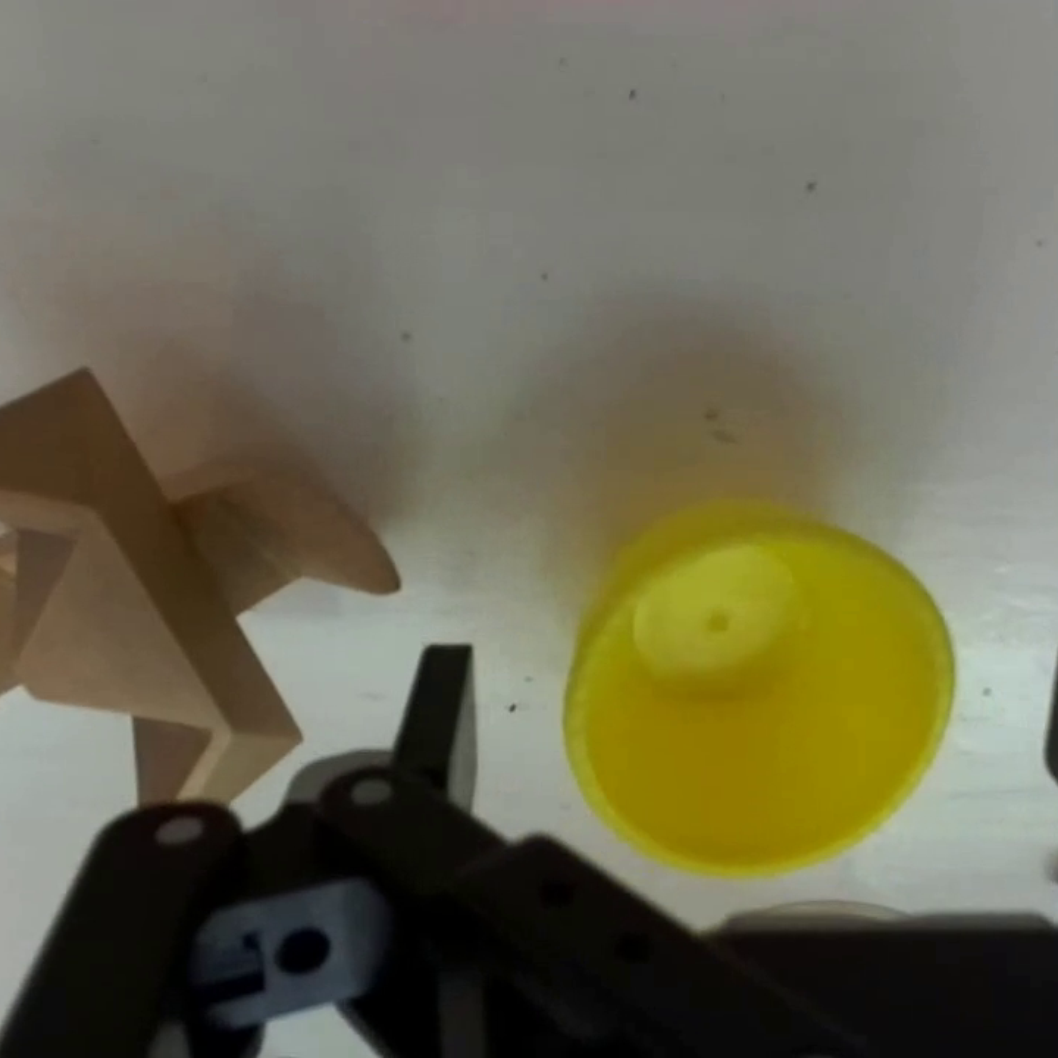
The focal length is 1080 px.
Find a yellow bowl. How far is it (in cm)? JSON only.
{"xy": [758, 688], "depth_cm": 18.7}
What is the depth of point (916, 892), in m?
0.216
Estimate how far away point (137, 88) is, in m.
0.156
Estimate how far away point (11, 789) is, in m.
0.194
